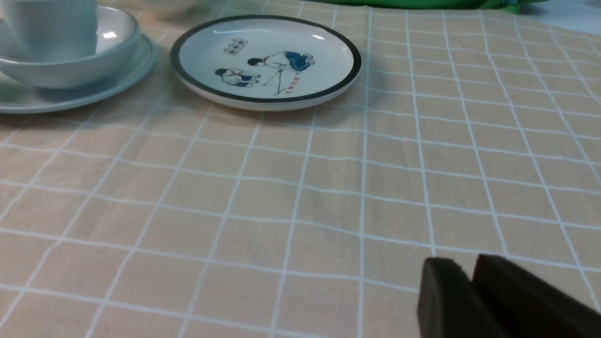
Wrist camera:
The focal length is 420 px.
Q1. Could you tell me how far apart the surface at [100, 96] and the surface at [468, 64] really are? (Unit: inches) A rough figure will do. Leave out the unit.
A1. 15

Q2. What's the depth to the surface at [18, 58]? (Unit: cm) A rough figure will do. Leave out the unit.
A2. 37

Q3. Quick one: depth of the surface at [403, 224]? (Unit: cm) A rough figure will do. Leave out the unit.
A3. 30

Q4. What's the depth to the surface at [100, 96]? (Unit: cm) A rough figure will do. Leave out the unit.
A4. 36

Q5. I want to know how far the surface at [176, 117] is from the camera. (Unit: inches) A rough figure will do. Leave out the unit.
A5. 15

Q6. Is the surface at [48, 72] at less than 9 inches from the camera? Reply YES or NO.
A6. NO

